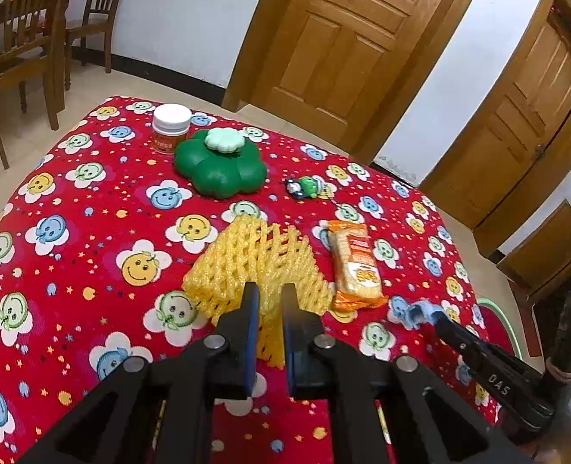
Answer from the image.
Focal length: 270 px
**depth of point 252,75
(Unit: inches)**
55.7

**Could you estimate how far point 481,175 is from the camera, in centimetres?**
154.8

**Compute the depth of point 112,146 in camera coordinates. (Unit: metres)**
0.224

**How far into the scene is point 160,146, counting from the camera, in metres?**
0.241

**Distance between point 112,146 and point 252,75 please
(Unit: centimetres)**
147.6

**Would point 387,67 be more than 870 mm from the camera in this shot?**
Yes.

